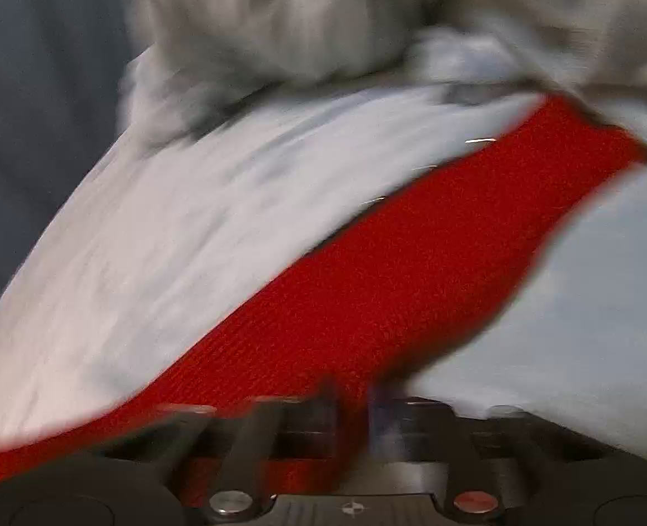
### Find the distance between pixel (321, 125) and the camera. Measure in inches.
13.5 in

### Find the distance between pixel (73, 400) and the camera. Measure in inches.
13.0 in

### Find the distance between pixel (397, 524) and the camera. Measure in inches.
2.0 in

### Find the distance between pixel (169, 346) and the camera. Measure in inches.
11.1 in

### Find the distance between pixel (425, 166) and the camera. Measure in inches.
9.2 in

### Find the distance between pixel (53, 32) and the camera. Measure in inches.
29.5 in

